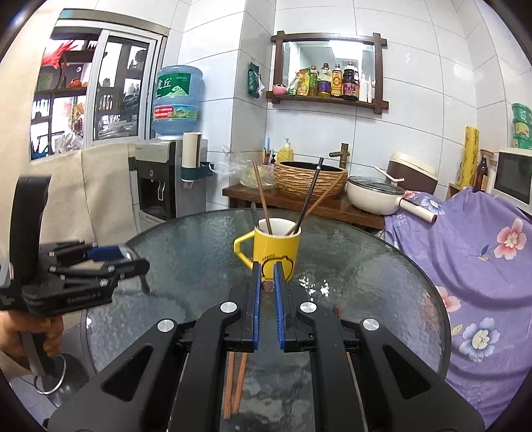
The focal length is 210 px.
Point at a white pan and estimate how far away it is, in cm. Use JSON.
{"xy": [374, 195], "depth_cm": 75.0}
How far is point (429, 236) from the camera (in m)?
0.59
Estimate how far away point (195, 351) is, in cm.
5.4
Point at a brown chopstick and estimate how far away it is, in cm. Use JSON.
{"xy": [263, 198], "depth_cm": 40.8}
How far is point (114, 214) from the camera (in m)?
0.93
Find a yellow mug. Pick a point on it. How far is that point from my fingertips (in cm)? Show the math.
Where the fingertips would meet: pixel (267, 270), depth ≈ 12.9 cm
Yellow mug: pixel (274, 248), depth ≈ 34.5 cm
Ahead = object depth - fingertip depth = 34.5 - 12.9 = 21.6 cm
Right of the fingertips ≈ 1.4 cm
Down from the fingertips ≈ 2.2 cm
Total distance = √(ahead² + right² + down²) = √(21.6² + 1.4² + 2.2²) = 21.8 cm
